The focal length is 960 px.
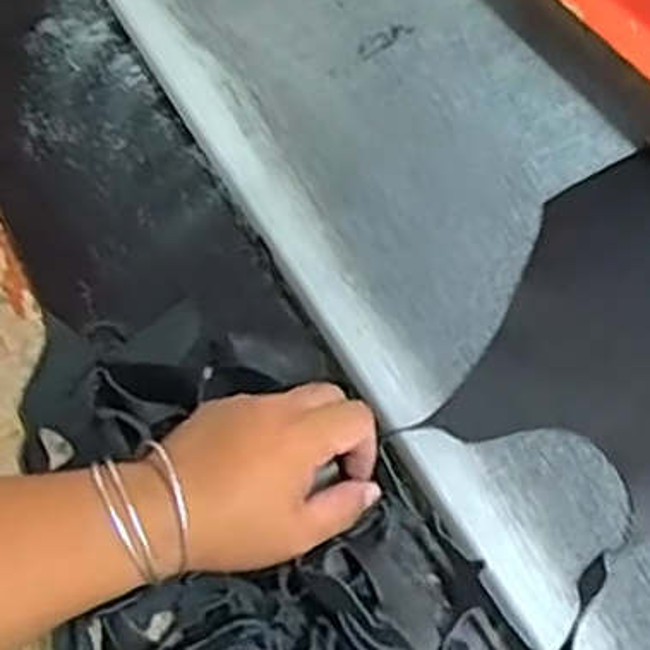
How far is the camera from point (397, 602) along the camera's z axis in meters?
0.504

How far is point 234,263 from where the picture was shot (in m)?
0.619

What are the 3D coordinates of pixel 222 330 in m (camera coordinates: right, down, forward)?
(-0.060, 0.001, 0.588)

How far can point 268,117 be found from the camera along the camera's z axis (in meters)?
0.654

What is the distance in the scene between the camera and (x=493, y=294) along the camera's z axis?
1.869 feet

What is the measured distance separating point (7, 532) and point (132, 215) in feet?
0.824

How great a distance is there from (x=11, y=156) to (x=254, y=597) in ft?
1.108

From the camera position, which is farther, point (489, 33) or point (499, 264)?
point (489, 33)

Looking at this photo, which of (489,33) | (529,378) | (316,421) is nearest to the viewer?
(316,421)

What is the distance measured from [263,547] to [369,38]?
365 mm

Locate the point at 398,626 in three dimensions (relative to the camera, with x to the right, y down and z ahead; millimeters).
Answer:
(37, 143, 498)

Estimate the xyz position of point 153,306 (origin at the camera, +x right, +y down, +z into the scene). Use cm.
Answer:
(-10.2, -1.4, 59.7)

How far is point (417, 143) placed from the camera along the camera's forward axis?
2.092ft

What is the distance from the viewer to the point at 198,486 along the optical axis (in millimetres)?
480

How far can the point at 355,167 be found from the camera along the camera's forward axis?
2.081 ft

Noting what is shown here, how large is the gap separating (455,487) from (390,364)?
8.2 cm

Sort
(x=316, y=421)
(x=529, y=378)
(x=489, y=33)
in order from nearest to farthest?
(x=316, y=421)
(x=529, y=378)
(x=489, y=33)

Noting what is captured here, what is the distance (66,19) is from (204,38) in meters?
0.128

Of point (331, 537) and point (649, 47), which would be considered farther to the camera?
point (649, 47)

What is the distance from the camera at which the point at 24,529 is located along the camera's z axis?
0.450 meters

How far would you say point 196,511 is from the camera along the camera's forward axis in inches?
18.79

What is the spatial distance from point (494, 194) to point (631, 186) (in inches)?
3.55
